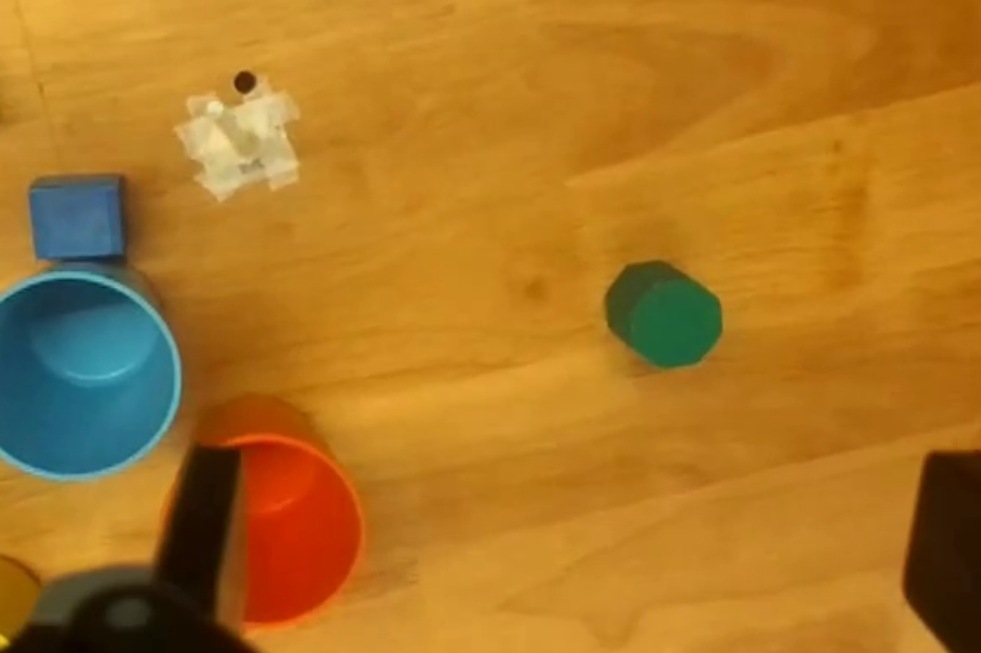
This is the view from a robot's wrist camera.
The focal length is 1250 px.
To bring the orange cup into the middle of the view after focusing on the blue block at [80, 219], should I tell the operator to pan right or left? Answer: right
Which side edge, left or right, could the blue block at [80, 219] reach with the shorter sideways trip? Answer: left
Laying a cloth over one half of the frame, right or left, which half leaves the green block at [669, 318] covered? Answer: right
If you crop this photo from the bottom edge upward, is the orange cup the last of the two to be cut away, compared with the green block at [669, 318]? Answer: no
If a tracker's offset is estimated x minus true x (rightward positive), and it put the estimate on the green block at [669, 318] when the truth was the orange cup, is the offset negative or positive? Answer: positive
